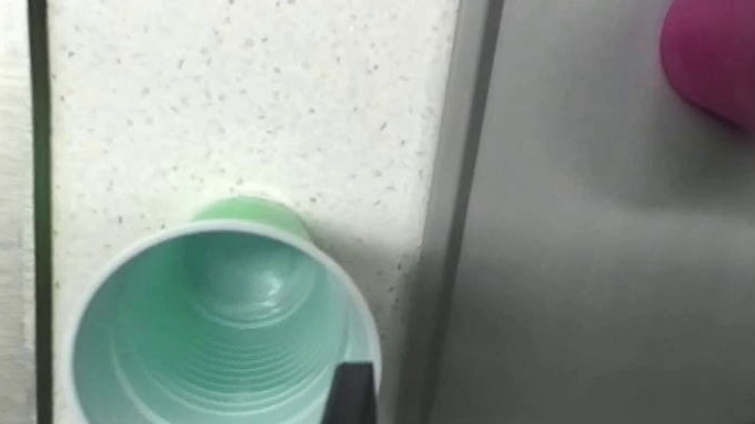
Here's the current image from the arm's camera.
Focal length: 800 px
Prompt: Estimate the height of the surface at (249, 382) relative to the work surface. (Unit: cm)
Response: 5.2cm

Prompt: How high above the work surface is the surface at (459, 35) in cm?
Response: 1.7cm

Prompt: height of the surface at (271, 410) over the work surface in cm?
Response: 7.5cm

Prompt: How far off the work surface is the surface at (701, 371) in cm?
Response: 0.0cm

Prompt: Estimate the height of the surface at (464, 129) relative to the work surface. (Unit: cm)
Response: 1.8cm

